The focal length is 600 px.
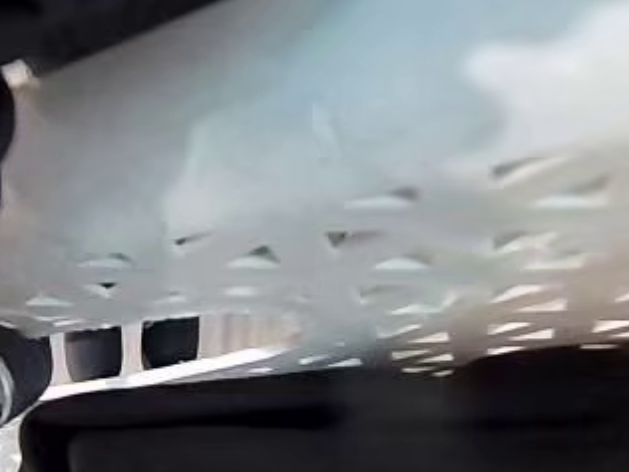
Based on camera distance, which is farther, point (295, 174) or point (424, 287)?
point (424, 287)

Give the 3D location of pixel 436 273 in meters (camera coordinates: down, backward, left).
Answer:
(0.005, -0.089, -0.016)

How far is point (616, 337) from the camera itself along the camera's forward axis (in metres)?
0.135

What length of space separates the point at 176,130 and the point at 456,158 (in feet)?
0.091

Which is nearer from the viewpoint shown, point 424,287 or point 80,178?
point 80,178

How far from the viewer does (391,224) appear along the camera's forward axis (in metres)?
0.073

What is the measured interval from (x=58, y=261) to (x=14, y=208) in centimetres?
1.0

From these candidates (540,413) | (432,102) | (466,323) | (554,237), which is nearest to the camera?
(432,102)

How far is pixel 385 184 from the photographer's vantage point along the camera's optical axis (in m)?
0.063

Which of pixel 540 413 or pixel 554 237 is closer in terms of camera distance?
pixel 554 237

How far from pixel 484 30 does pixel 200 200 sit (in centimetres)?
3.1

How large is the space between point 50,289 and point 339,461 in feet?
0.258

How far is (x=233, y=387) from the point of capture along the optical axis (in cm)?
13.5

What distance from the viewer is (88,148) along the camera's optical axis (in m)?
0.065

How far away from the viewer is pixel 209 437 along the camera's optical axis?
13.3cm

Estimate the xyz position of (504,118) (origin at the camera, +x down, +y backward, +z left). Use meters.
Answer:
(-0.010, -0.059, -0.016)

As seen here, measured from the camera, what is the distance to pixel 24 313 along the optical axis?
0.300 ft

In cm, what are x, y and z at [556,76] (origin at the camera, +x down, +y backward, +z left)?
(-1.3, -5.7, -1.9)

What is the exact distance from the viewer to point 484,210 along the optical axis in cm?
7.2

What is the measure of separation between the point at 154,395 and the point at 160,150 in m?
0.086

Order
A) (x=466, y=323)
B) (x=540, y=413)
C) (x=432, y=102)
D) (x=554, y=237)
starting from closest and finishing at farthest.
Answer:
(x=432, y=102)
(x=554, y=237)
(x=466, y=323)
(x=540, y=413)

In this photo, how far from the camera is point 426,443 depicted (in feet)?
0.450
